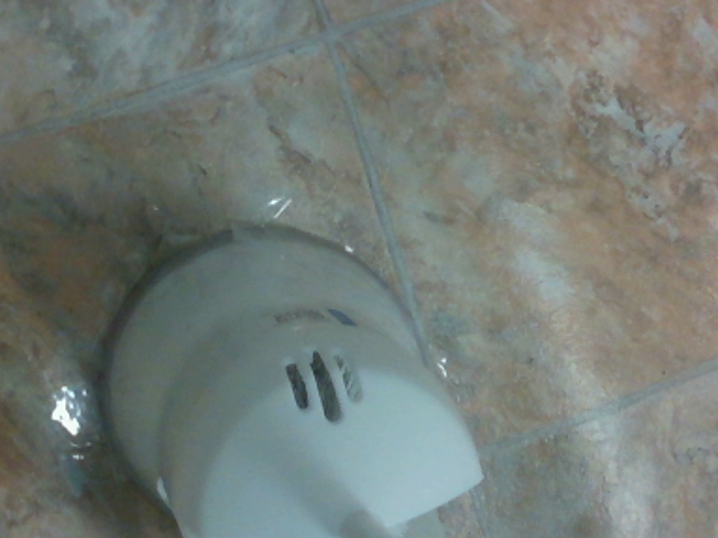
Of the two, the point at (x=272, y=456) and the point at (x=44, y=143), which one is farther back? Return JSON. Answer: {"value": "point at (x=44, y=143)"}
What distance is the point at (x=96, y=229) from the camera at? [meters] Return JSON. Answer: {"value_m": 0.478}
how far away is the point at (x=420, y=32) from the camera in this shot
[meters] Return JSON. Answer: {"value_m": 0.494}
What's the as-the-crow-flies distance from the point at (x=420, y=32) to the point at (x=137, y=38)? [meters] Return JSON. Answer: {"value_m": 0.122}
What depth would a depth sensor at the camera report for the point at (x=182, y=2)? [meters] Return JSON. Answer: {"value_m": 0.474}
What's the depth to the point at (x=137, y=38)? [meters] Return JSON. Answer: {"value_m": 0.472}
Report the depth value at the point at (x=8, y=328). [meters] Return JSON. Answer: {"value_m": 0.475}
